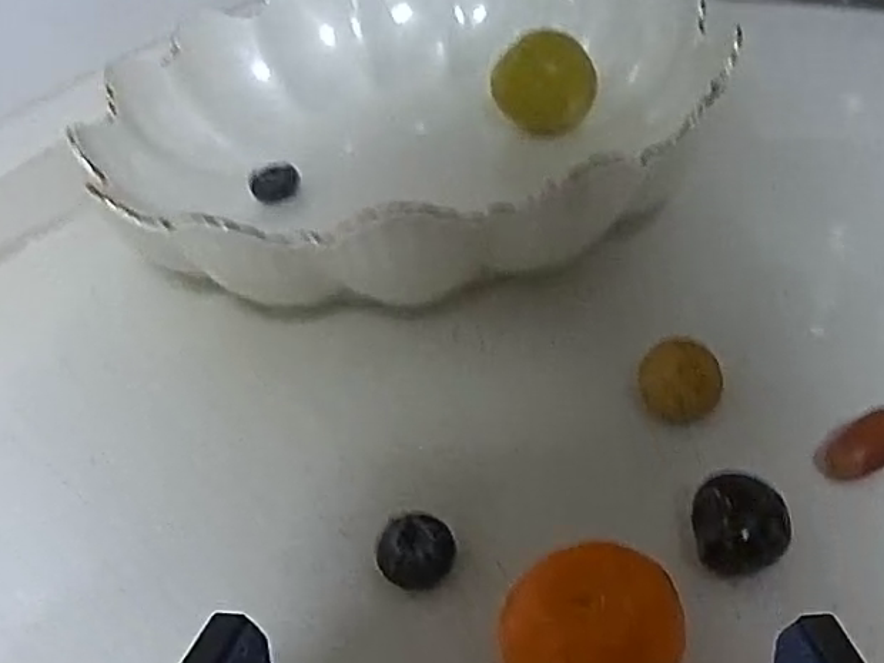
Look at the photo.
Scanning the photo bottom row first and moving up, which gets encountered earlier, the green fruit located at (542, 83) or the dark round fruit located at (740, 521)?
the dark round fruit
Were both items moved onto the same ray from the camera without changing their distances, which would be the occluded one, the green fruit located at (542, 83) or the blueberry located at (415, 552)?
the green fruit
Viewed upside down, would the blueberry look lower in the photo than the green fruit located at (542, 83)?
no
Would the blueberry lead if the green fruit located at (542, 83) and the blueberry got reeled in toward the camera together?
yes
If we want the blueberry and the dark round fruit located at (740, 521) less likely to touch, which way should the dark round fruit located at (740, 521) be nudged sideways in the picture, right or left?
right
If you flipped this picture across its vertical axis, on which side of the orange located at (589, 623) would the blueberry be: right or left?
right
